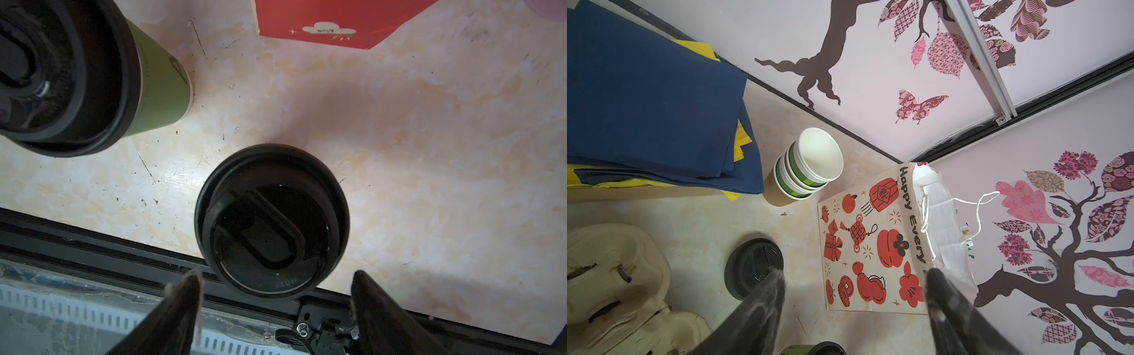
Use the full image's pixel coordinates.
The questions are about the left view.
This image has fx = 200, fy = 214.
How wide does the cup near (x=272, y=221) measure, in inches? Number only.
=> 3.1
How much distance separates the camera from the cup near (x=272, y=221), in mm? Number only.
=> 95
